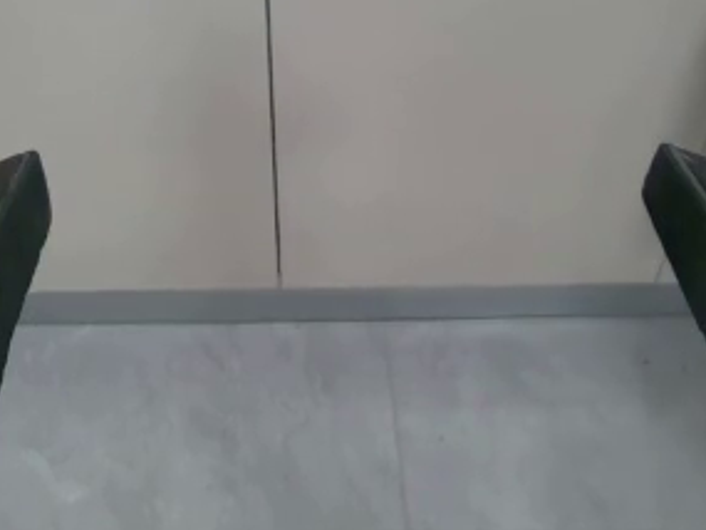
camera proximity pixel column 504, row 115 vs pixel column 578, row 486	pixel column 504, row 115
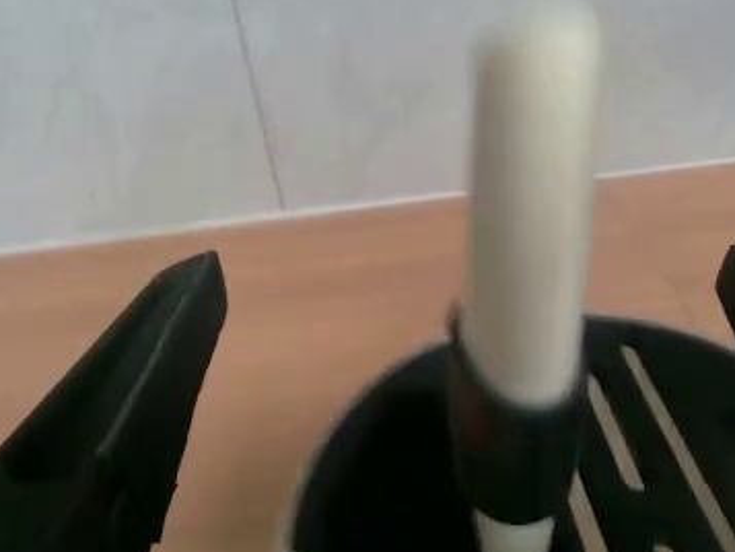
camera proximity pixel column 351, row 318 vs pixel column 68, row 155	pixel column 351, row 318
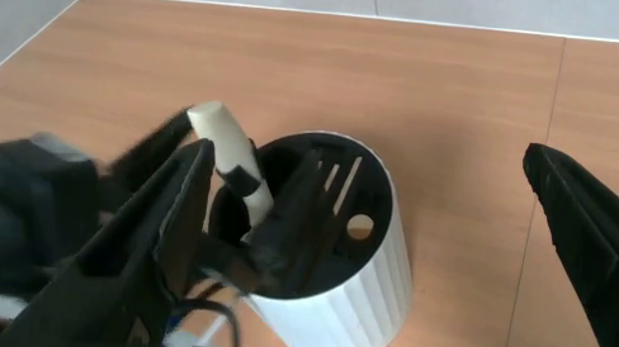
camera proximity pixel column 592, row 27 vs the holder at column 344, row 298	the holder at column 344, row 298
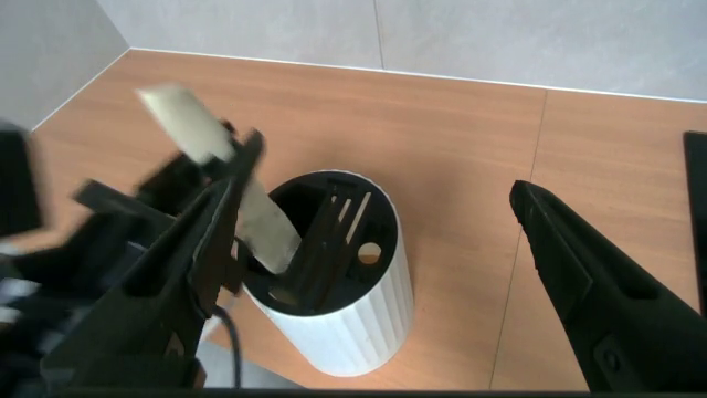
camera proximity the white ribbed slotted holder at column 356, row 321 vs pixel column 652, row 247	the white ribbed slotted holder at column 356, row 321
